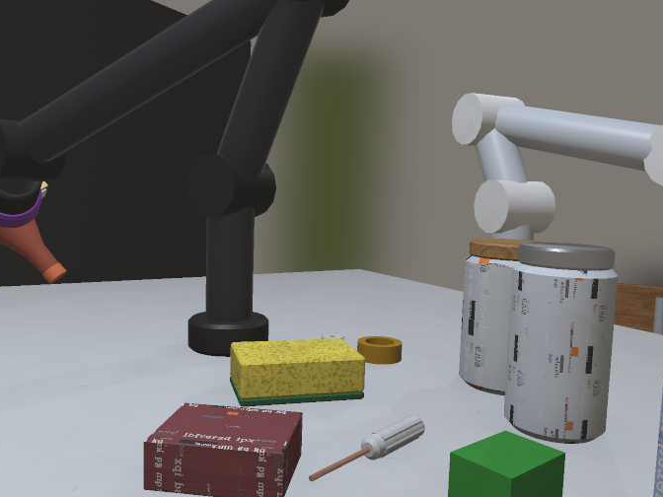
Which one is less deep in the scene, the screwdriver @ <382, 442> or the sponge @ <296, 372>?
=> the screwdriver
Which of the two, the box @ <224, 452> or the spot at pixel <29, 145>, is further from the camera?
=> the spot at pixel <29, 145>
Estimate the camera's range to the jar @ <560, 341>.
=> 17.7 in
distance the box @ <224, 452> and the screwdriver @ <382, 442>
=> 4.5 in
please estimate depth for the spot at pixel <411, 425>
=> 17.6 in
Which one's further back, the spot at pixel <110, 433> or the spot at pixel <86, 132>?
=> the spot at pixel <86, 132>
